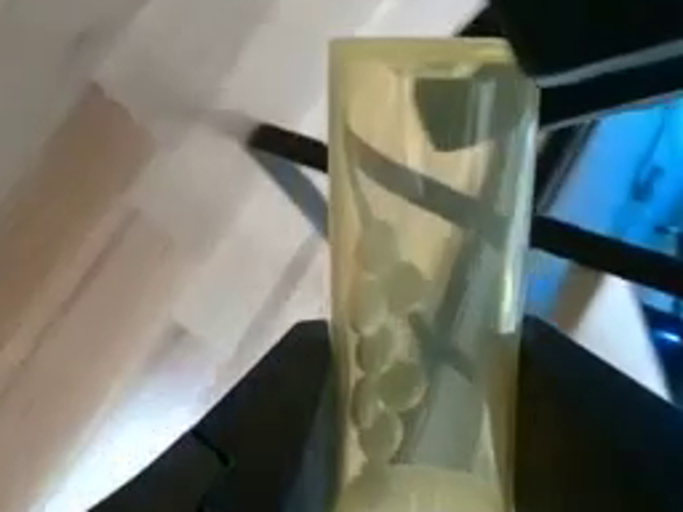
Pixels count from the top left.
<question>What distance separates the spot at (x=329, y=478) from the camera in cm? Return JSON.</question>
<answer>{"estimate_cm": 9.3}</answer>
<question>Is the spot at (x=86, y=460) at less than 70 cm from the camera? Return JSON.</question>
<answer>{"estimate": true}</answer>
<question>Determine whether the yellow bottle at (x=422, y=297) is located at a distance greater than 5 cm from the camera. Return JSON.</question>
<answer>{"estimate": true}</answer>
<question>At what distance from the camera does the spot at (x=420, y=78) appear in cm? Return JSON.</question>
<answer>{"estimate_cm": 10.1}</answer>
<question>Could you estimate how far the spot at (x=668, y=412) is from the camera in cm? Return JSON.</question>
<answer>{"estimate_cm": 7.9}</answer>
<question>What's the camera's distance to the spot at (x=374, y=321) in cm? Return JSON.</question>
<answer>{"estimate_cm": 10.3}</answer>
